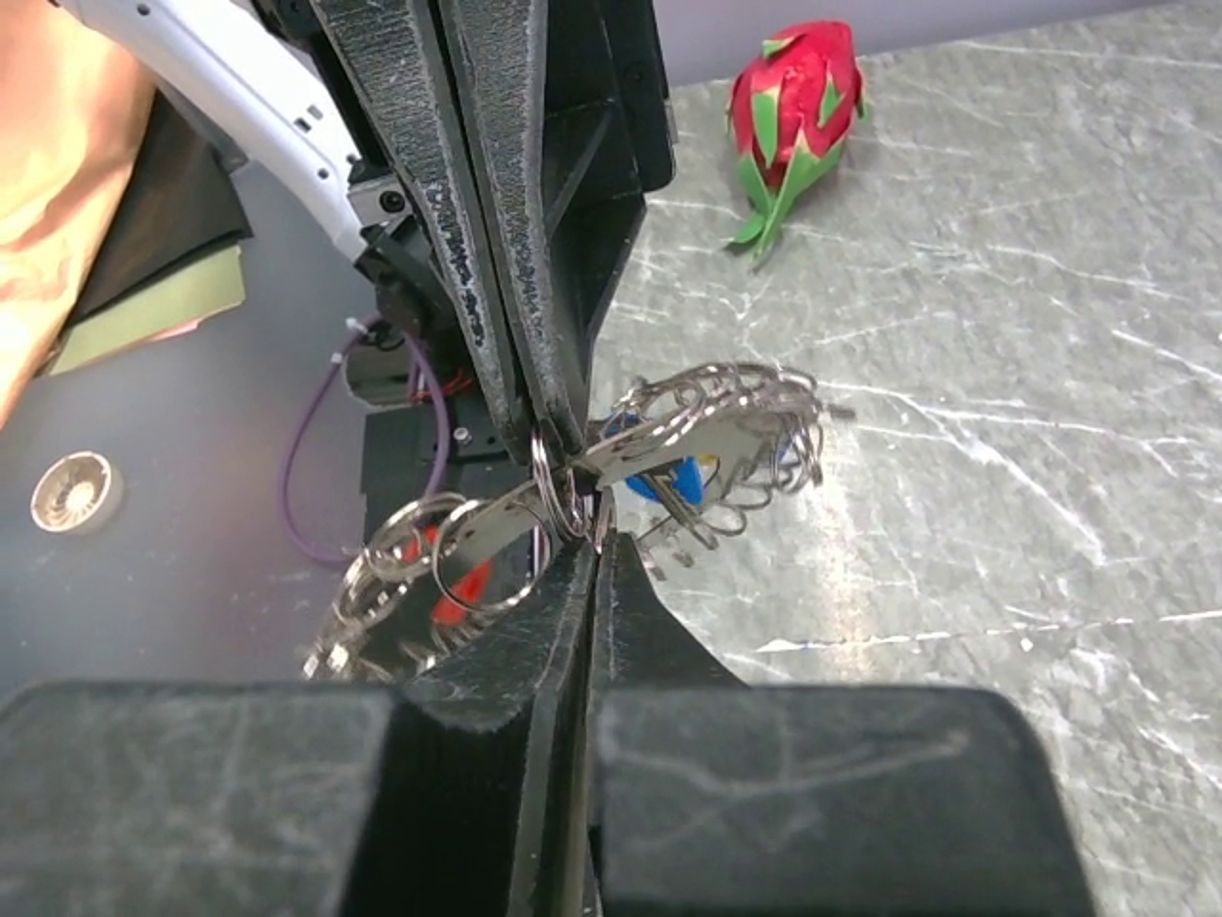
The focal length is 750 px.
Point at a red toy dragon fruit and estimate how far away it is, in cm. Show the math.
Pixel: (799, 96)
Edges: (734, 138), (844, 138)
Size in pixels = 844 - 734 = 110 px
True size: about 8.1 cm
Distance from the camera = focal length * true size / size in pixels = 750 * 8.1 / 110 = 55.2 cm
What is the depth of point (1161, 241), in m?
0.53
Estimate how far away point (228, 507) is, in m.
0.55
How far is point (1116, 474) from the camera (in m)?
0.46
